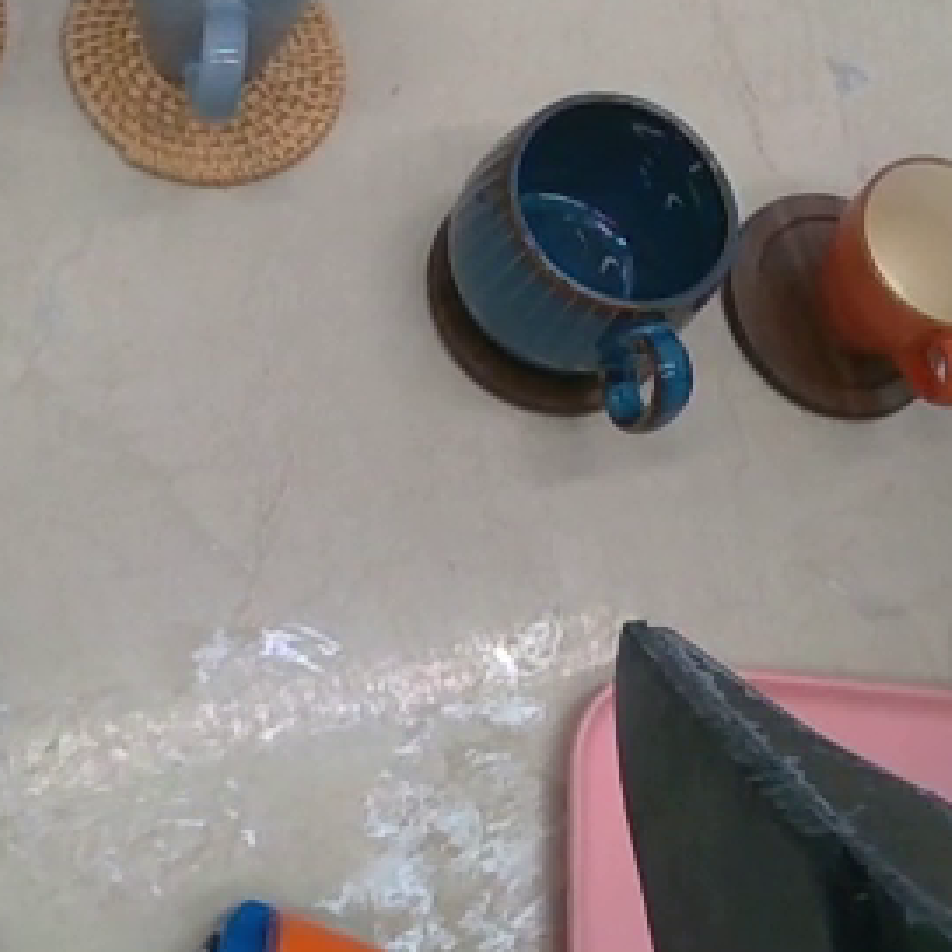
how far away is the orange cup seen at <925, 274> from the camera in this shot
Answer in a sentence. I'd say 17.7 inches.
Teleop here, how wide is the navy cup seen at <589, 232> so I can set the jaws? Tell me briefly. Approximately 3.1 inches.
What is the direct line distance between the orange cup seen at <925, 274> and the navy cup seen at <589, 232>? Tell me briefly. roughly 4.5 inches
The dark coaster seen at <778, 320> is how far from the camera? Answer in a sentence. It's roughly 19.5 inches from the lens.
